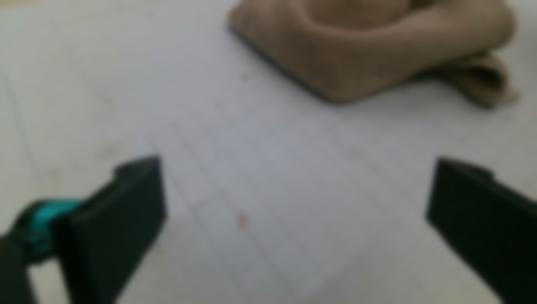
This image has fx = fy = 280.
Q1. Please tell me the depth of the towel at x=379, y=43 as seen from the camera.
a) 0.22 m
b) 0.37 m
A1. a

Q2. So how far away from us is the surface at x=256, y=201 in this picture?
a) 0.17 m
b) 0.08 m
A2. a

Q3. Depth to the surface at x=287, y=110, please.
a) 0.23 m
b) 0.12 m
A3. a

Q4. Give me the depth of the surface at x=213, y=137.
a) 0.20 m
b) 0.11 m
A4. a

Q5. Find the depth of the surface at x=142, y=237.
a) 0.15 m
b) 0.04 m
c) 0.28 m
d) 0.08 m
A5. d

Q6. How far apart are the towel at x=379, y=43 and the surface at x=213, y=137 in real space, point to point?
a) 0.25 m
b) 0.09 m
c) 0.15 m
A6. c

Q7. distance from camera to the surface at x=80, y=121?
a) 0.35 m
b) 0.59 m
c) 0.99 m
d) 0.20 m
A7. d

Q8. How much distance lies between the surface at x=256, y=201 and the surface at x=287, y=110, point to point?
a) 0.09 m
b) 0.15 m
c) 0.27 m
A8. a

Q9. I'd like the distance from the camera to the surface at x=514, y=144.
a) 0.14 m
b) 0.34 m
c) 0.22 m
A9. c

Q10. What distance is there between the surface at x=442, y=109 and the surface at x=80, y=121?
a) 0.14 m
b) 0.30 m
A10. b

